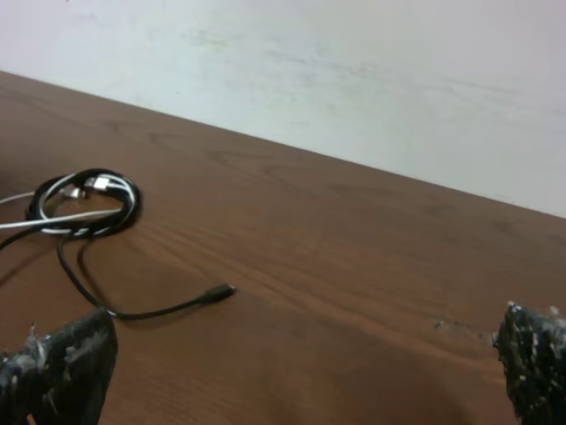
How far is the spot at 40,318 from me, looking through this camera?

About 30.3 cm.

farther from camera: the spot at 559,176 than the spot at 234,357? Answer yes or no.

yes

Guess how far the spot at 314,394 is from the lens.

I'd estimate 27.2 cm.

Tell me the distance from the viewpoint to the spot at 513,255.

About 45.0 cm from the camera.

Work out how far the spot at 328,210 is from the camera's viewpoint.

Around 49.3 cm.

